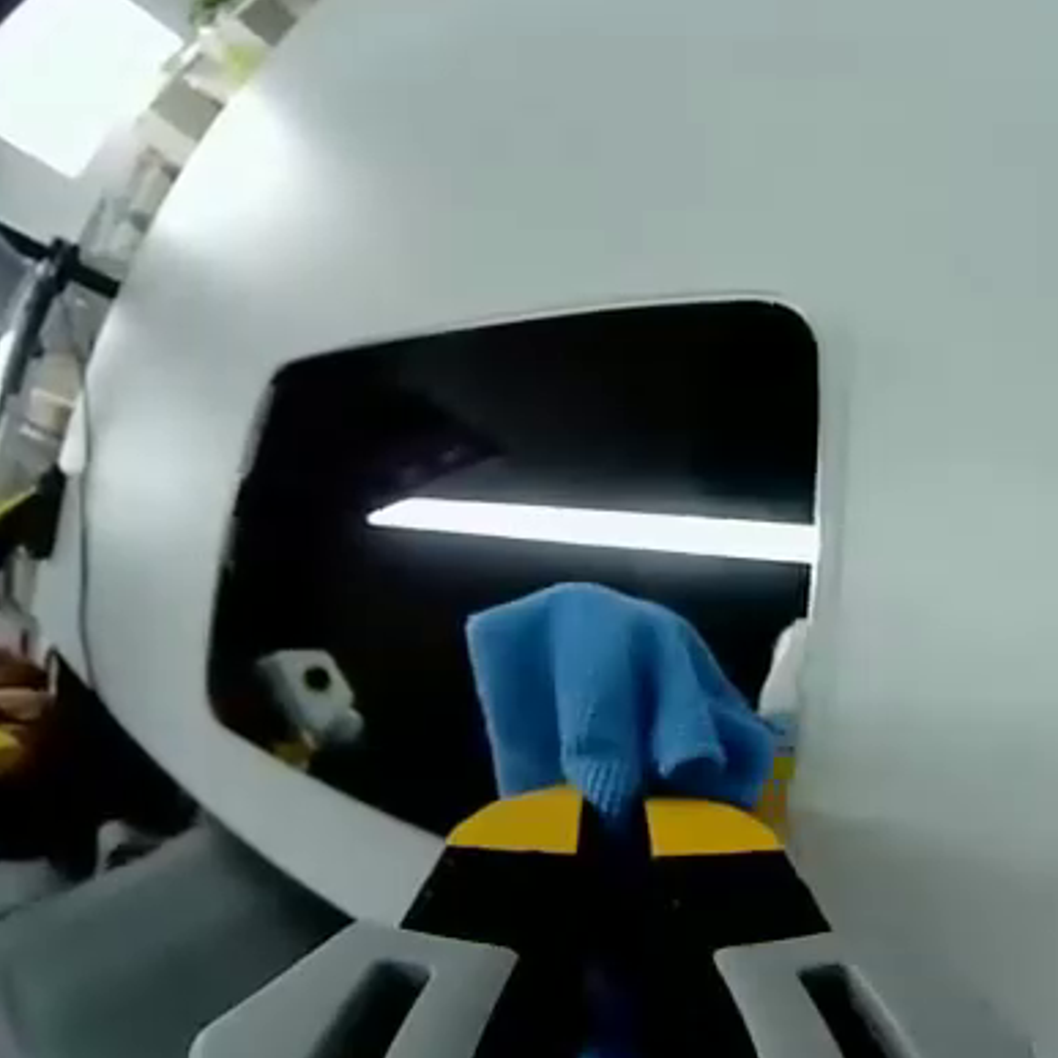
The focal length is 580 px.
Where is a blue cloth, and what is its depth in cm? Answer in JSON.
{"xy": [605, 695], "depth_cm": 10.6}
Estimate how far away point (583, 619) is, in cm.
11.7
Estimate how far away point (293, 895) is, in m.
0.19
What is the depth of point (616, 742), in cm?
10.2
